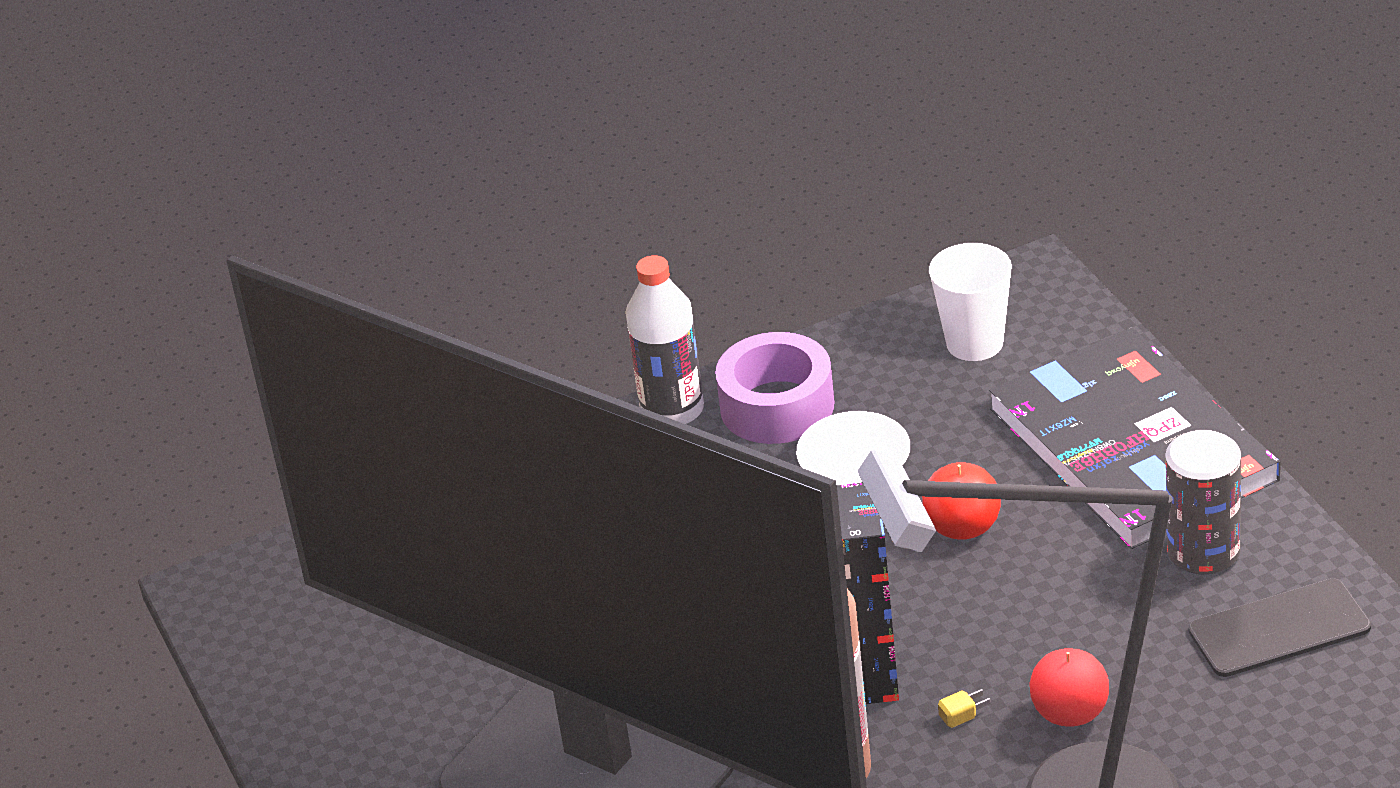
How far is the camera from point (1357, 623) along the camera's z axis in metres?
2.890

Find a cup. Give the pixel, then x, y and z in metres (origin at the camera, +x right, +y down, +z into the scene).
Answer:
[972, 298], at (0.262, -0.092, 3.168)

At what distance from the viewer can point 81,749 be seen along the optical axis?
13.227ft

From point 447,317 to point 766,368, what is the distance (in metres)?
1.456

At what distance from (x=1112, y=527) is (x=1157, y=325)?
145.7 centimetres

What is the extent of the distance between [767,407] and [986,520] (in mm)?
260

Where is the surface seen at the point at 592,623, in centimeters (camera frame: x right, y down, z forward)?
(-8.8, 18.8, 270.1)

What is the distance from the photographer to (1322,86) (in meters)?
4.831

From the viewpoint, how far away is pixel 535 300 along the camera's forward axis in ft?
15.185

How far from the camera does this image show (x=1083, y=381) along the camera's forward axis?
3154mm

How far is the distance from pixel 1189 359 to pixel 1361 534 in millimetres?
403

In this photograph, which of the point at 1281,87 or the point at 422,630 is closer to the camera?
the point at 422,630

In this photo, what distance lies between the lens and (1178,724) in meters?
2.830

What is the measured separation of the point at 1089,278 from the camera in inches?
130.44

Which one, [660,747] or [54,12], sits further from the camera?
[54,12]

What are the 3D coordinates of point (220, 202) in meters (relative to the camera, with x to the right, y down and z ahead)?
(-0.711, -0.284, 4.888)

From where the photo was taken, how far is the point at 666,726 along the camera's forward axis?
8.948 ft

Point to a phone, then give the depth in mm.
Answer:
[1279,627], 2896 mm

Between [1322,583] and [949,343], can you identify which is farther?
[949,343]
